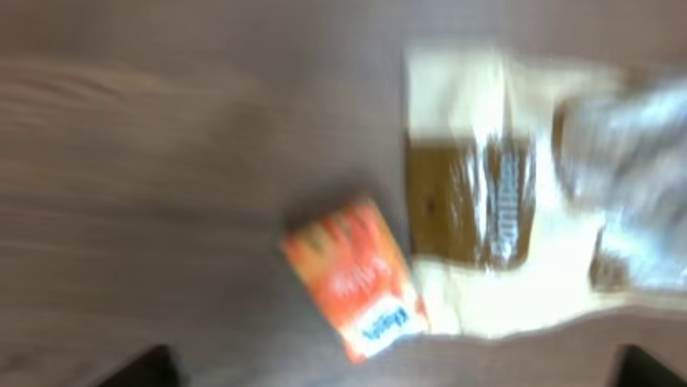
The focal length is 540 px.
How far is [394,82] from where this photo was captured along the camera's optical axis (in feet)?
0.933

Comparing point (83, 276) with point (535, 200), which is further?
point (83, 276)

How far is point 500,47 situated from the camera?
28.2 cm

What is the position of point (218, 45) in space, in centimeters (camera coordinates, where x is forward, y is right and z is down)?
(27.9, -6.4, -7.6)

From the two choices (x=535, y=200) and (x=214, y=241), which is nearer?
(x=535, y=200)

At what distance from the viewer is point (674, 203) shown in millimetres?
277

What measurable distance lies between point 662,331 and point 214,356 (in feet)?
0.868

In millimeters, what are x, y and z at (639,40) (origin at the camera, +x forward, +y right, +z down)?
(284, 161, -83)

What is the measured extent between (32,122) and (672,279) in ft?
1.155

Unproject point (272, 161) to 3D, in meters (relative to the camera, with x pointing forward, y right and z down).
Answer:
(0.290, -0.037, -0.017)

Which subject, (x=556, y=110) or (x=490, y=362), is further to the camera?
(x=490, y=362)

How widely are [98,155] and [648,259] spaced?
30.0cm

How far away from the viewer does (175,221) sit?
0.966 ft

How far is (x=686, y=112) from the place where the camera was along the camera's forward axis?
0.894ft

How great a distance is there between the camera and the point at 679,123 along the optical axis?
0.903 feet

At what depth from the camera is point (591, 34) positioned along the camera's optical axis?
0.926 feet

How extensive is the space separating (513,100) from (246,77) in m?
0.139

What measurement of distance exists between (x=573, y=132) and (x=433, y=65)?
8.2 cm

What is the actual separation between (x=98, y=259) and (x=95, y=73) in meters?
0.098

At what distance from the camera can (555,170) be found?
27.4 centimetres

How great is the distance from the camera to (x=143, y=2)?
27.4 centimetres
